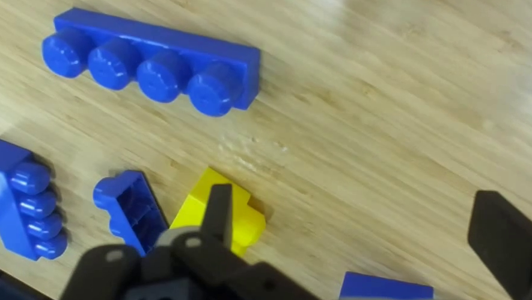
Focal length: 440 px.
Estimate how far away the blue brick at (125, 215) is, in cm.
37.2
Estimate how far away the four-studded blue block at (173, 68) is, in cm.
25.8
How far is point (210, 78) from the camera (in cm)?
23.8
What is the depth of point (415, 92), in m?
0.24
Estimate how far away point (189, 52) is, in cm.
25.0
